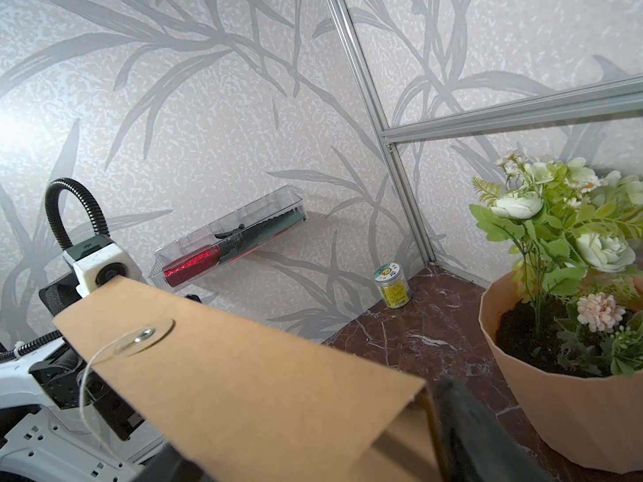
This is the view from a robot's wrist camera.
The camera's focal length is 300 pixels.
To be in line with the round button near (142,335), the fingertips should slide 8.4 cm to the left.
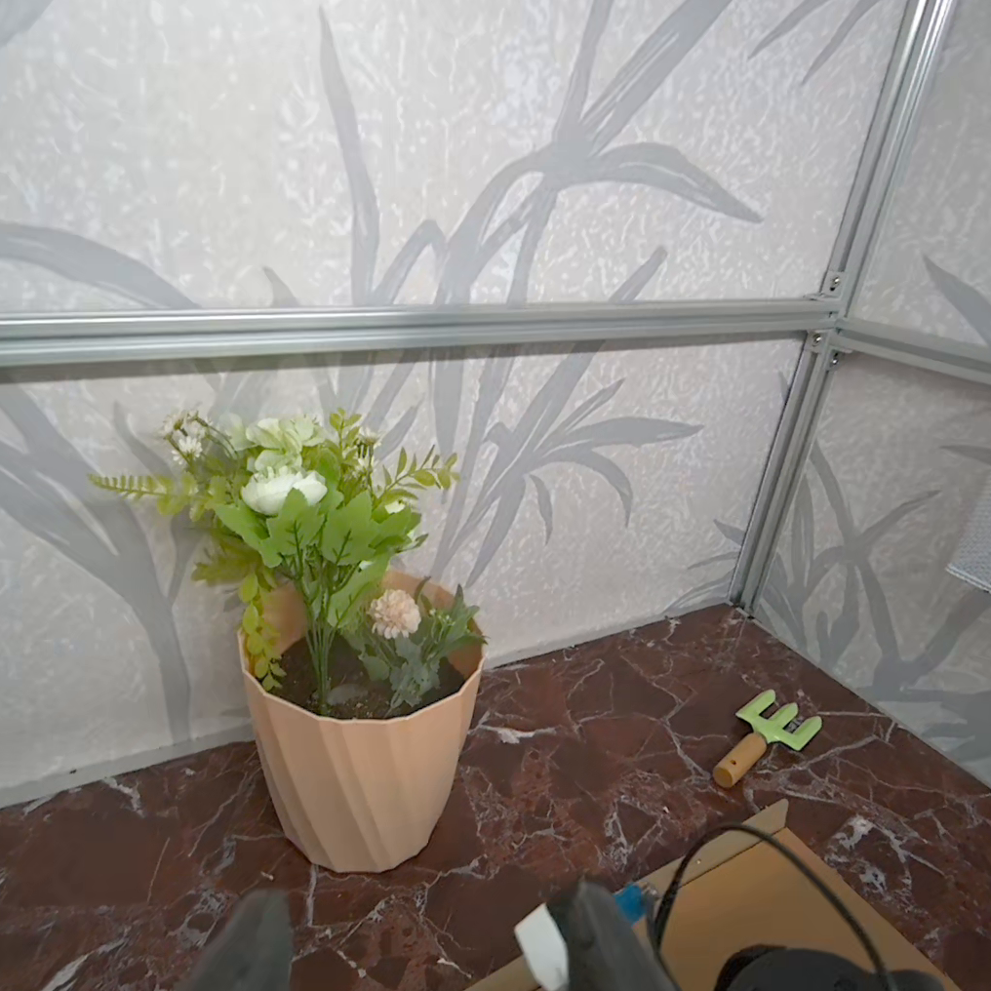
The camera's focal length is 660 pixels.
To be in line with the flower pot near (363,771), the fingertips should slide 4.4 cm to the left.
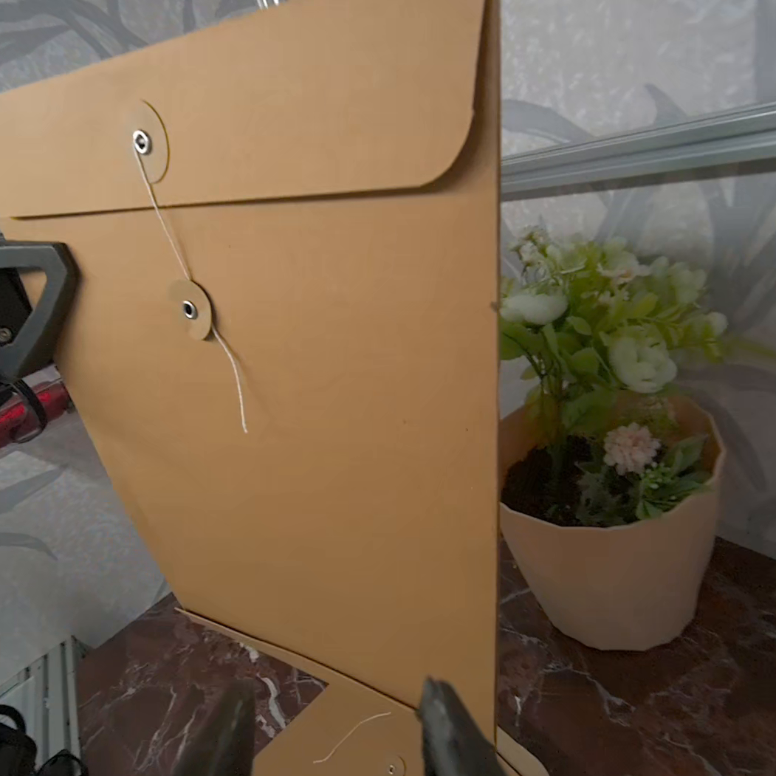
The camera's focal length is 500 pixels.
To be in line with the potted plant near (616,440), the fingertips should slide 24.3 cm to the right.
